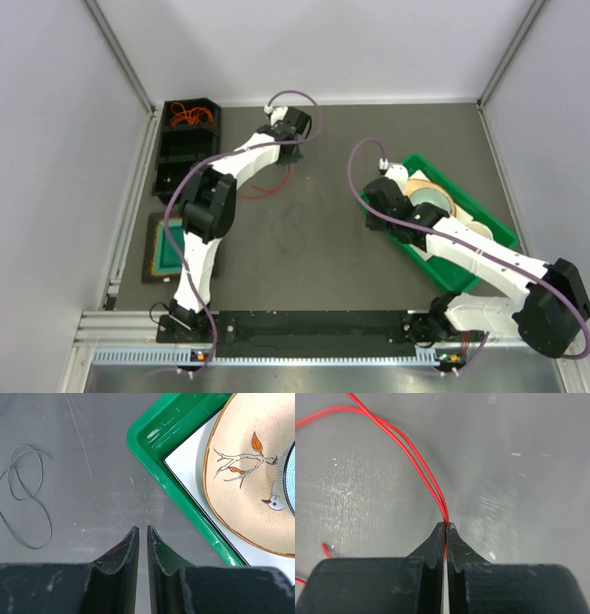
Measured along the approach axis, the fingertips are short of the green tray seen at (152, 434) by 117 mm.
